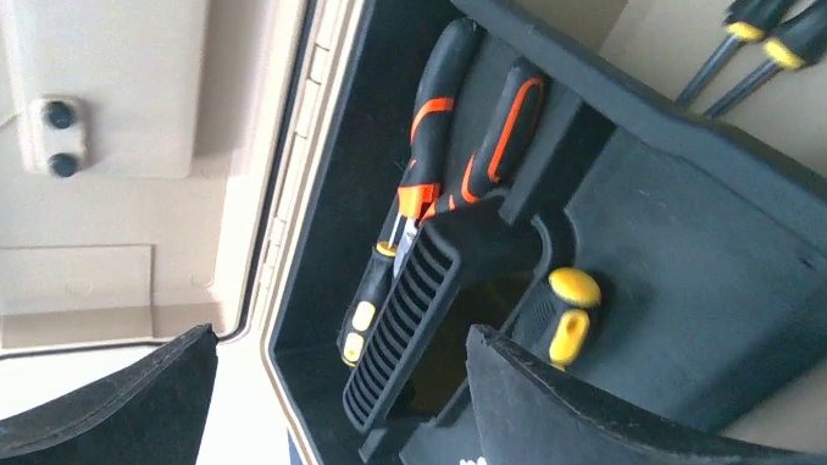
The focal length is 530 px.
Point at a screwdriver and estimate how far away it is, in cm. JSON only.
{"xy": [811, 32], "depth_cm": 21.7}
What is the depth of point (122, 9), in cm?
23.3
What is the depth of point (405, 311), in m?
0.22
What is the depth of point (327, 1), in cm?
24.2
